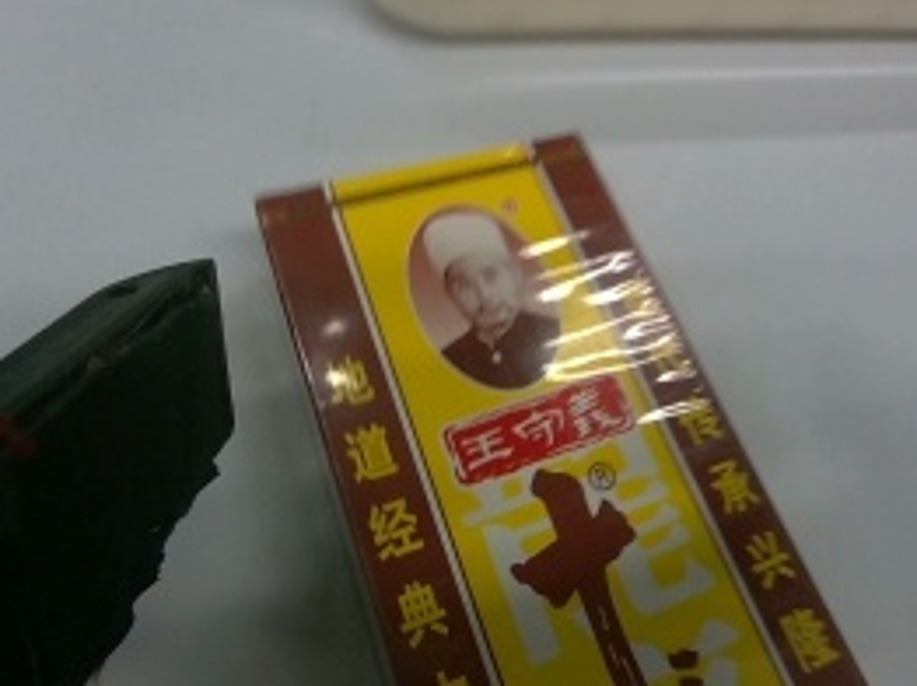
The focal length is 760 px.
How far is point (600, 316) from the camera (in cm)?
12.1
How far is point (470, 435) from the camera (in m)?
0.107
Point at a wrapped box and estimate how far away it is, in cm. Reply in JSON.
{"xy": [551, 442], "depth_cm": 10.9}
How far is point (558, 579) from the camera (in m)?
0.100
